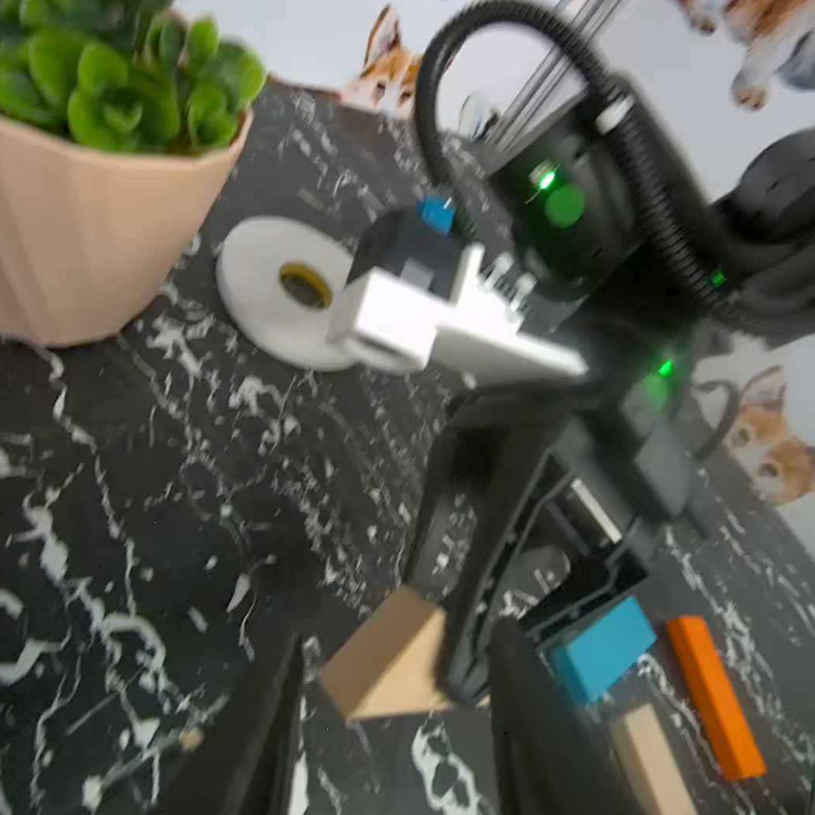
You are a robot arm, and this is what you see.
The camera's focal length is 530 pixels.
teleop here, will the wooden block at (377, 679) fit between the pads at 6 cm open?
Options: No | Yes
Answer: Yes
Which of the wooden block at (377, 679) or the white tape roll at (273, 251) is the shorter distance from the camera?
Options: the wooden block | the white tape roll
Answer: the wooden block
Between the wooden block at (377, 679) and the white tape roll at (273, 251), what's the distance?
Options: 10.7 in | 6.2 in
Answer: 10.7 in
